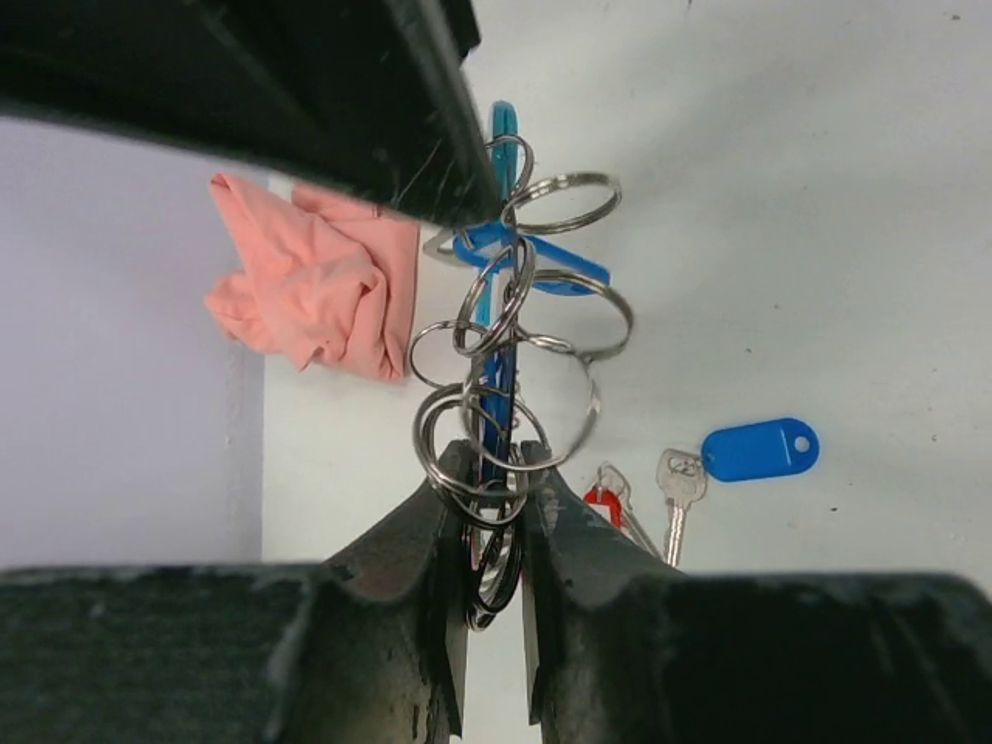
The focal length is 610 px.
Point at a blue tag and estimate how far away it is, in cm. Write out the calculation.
Pixel: (777, 448)
Endpoints: (702, 458), (817, 442)
Span in the image = √((817 - 702)² + (458 - 442)²) = 116 px
True span ≈ 4.7 cm
Depth = focal length × true span / span in the image = 610 × 4.7 / 116 = 24.7 cm
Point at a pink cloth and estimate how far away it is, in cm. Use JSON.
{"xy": [326, 287], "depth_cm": 41.1}
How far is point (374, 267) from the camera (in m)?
0.405
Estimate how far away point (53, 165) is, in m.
0.528
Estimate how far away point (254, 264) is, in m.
0.491
